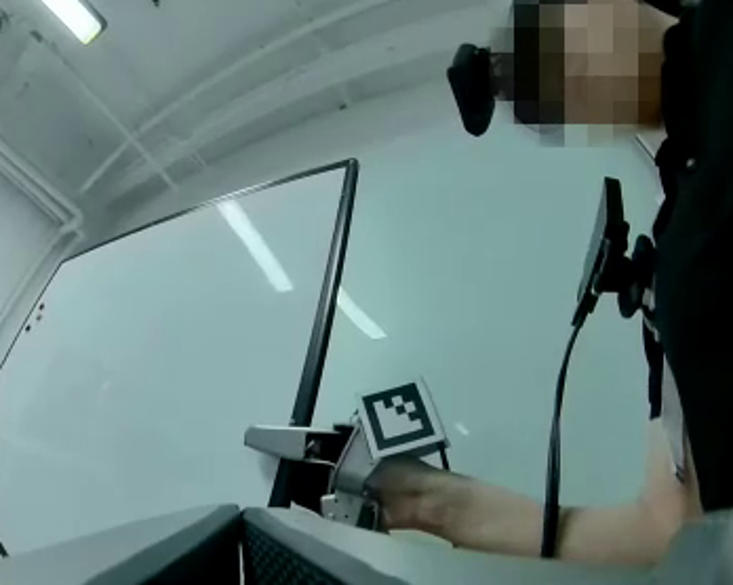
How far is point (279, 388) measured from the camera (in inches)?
13.34

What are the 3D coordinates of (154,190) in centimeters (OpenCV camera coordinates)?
(-195.0, -109.2, 261.8)

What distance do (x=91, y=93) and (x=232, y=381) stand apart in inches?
93.51

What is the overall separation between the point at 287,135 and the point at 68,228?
204.8cm

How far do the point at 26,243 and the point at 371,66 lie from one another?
303.4cm

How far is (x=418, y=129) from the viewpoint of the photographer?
5.434 ft

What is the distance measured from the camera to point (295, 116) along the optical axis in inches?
88.14

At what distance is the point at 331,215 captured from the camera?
1.662 ft

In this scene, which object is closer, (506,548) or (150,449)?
(506,548)

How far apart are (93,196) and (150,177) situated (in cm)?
74.0

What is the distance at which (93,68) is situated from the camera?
1.722 m

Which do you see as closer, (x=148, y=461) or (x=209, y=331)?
(x=148, y=461)

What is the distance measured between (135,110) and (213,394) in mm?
2920

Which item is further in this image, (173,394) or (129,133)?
(129,133)

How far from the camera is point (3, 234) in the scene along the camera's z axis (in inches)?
60.88

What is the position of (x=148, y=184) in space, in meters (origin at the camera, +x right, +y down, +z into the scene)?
(-1.979, -1.147, 2.554)

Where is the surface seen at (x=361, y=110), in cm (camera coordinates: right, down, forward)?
(2.6, -118.2, 205.6)

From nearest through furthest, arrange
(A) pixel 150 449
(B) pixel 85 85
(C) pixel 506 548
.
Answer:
1. (C) pixel 506 548
2. (A) pixel 150 449
3. (B) pixel 85 85

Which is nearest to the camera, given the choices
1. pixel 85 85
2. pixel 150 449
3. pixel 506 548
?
pixel 506 548

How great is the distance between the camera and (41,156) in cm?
186.9

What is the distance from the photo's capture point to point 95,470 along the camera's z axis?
30.0cm

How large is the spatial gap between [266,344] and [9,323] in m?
2.829

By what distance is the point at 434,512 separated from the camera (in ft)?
0.823
